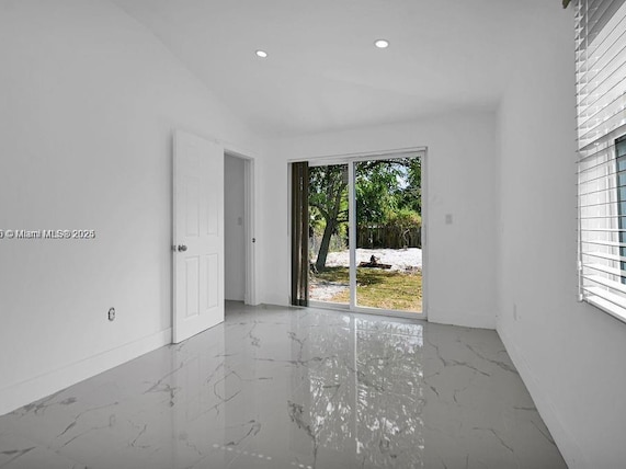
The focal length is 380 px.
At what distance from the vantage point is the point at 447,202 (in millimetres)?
4176

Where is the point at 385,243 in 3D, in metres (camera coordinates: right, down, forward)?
(0.86, 0.11, 4.57)

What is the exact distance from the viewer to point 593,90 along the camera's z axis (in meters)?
1.45

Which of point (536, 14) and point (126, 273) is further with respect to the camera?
point (126, 273)

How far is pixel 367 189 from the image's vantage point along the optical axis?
467cm

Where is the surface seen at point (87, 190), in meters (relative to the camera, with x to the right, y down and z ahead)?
(-1.66, -0.33, 2.75)

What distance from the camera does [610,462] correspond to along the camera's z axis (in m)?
1.34

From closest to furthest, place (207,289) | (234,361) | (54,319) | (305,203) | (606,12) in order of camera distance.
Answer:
(606,12)
(54,319)
(234,361)
(207,289)
(305,203)

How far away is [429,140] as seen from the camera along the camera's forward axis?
13.9ft

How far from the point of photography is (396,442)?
193 centimetres

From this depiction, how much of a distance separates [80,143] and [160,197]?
830 mm

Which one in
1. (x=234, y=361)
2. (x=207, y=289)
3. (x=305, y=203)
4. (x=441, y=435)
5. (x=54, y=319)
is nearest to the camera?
(x=441, y=435)

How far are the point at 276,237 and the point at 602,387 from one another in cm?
398

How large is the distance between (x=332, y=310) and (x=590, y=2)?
3.88 metres

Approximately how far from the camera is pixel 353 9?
2613 millimetres

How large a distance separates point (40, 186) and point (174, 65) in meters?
1.79

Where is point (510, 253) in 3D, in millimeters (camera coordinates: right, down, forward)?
(1642, 161, 3219)

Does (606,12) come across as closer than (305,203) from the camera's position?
Yes

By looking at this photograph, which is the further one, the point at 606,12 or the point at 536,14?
the point at 536,14

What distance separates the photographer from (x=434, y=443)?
1914 mm

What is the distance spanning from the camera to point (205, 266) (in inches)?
154

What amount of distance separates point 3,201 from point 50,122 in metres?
0.62

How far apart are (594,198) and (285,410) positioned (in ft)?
6.19
